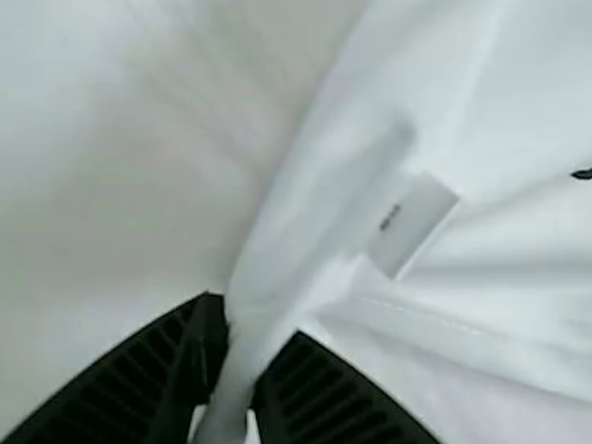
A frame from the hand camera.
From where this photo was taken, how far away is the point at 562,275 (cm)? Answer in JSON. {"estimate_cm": 17.5}
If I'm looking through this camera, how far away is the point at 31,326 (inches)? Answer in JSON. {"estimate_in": 7.4}
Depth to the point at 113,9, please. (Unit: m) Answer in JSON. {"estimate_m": 0.154}
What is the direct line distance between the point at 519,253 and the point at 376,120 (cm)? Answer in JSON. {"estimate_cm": 5.2}
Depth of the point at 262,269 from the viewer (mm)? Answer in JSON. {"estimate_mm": 153}
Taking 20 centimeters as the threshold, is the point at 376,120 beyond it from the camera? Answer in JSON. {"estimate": false}
